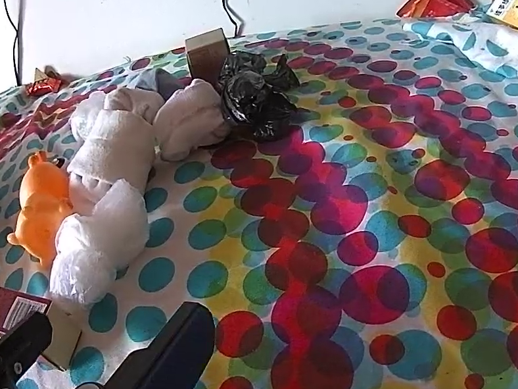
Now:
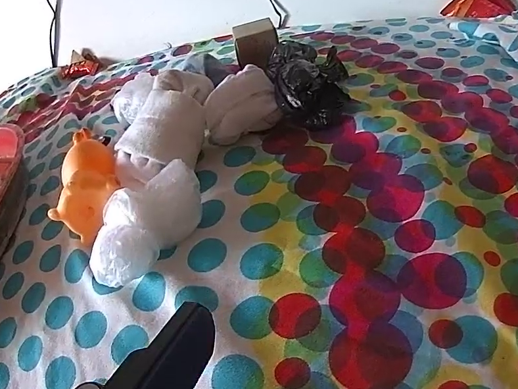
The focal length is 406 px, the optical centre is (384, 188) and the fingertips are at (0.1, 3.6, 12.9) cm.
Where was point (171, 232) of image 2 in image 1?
[122, 253]
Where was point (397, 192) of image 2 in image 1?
[341, 203]
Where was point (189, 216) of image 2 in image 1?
[137, 236]
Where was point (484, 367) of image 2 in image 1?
[428, 383]
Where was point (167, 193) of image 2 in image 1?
[115, 214]
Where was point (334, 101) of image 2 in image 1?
[280, 111]
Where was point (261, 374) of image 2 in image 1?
out of view
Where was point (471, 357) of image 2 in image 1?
[414, 373]
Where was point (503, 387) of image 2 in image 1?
out of view
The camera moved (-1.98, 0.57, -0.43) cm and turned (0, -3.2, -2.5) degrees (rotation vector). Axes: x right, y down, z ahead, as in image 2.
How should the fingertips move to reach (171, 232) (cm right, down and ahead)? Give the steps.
In image 1: (122, 253)
Lens distortion: too large to triangulate
Estimated depth: about 20.6 cm
Right of the camera: about -12.1 cm
Down from the camera: about 2.5 cm
Offset = (right, down, depth) - fingertips = (-12.1, 2.5, 20.6) - (0.1, 3.6, 12.9) = (-12.2, -1.1, 7.7) cm
Between the fingers? no
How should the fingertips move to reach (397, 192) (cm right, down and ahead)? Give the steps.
In image 1: (341, 203)
Lens distortion: small
Without the rotation = (341, 203) rotated by (0, 3.2, 2.5) degrees = (363, 202)
Disparity in x = 363 - 397 = -34 px
Pixels from centre = 363 - 384 = -21 px
Depth = (focal length * move right - pixels from centre * move ahead) / disparity = (406 * (-1.98) - (-21) * (-0.43)) / (-34) = (-803.88 - 9.03) / (-34) = -812.91 / (-34) = 23.9 cm
Right of the camera = (x - centre x) * depth / focal length = (397 - 384) * 23.9 / 406 = 0.8 cm
Down from the camera = (y - centre y) * depth / focal length = (192 - 188) * 23.9 / 406 = 0.2 cm
Offset = (right, down, depth) - fingertips = (0.8, 0.2, 23.9) - (0.1, 3.6, 12.9) = (0.7, -3.4, 11.0) cm
Between the fingers? no
